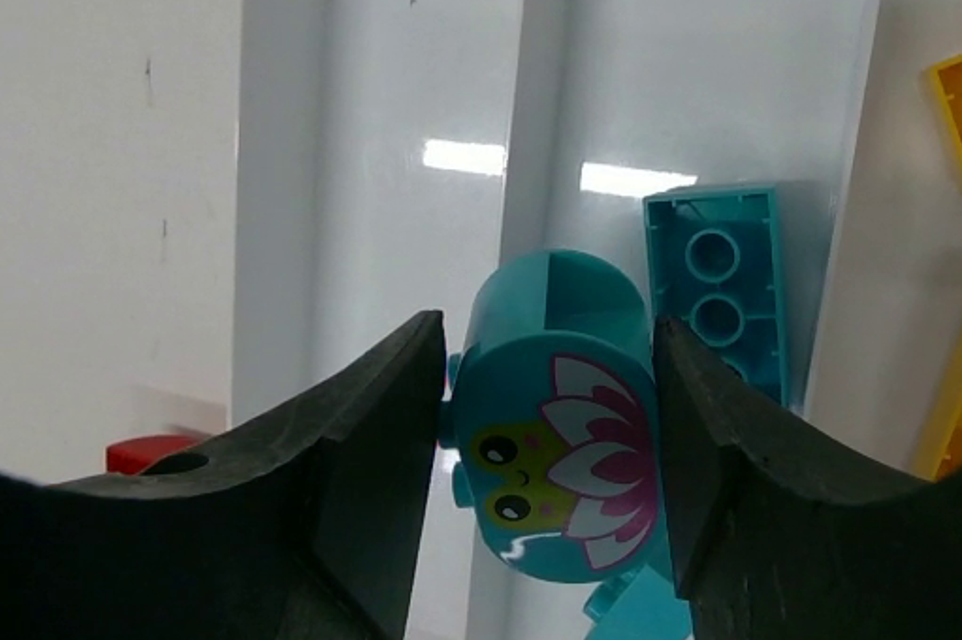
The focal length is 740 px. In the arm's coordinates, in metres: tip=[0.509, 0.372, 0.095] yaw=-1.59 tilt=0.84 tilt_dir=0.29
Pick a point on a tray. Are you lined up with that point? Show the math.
Tray: at (294, 168)
Going straight down, the gripper lands at: (548, 332)
Offset right in the image ≈ -0.102 m
Offset up in the image ≈ 0.034 m
Image right, in the arm's axes = (cos(yaw), sin(yaw)) = (cos(-1.59), sin(-1.59)) = (-0.019, -1.000)
Image up, in the arm's axes = (-sin(yaw), cos(yaw)) = (1.000, -0.019)
Move = offset right × image right + offset up × image up = -0.102 × (-0.019, -1.000) + 0.034 × (1.000, -0.019) = (0.036, 0.101) m
Target = tip + move = (0.509, 0.372) + (0.036, 0.101) = (0.545, 0.473) m
Distance to move = √(0.036² + 0.101²) = 0.107 m
Lined up (within 0.02 m)? 0.107 ≥ 0.02, so no
